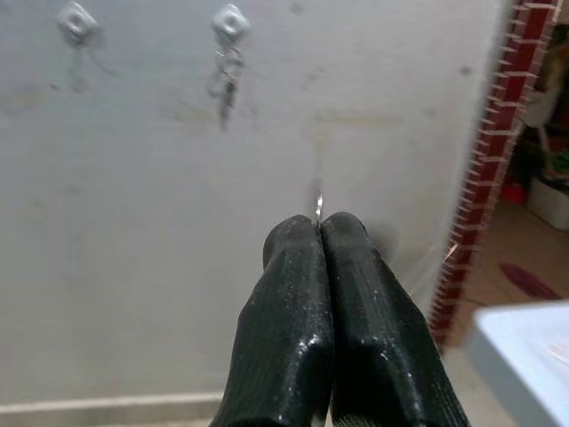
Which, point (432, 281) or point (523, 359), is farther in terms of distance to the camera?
point (432, 281)

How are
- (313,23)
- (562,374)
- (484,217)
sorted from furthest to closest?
(484,217), (313,23), (562,374)

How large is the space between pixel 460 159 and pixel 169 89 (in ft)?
1.81

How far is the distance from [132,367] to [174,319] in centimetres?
19.1

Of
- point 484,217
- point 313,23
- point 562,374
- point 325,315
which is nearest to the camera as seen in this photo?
point 325,315

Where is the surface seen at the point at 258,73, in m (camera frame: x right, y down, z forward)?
(-0.039, -0.220, 0.599)

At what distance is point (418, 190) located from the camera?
0.73 meters

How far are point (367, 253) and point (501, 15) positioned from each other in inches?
26.40

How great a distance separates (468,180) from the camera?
2.276 ft

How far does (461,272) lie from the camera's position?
78.6 centimetres

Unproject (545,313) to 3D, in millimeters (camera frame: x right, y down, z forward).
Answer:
(221, 90, 298)

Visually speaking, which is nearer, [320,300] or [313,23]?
[320,300]

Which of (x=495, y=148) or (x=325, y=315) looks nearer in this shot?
(x=325, y=315)

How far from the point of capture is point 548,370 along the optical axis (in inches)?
9.95

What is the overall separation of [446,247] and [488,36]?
0.41 m

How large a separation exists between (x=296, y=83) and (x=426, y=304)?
0.60 meters

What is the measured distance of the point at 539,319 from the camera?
0.959 feet

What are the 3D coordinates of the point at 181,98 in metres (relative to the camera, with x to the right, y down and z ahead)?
(-0.169, -0.181, 0.608)

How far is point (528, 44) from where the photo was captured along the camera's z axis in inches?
22.77

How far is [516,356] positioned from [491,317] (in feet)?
0.13

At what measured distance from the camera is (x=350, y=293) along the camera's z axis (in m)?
0.06

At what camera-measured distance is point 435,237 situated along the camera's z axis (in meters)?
0.78

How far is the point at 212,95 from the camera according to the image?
609mm
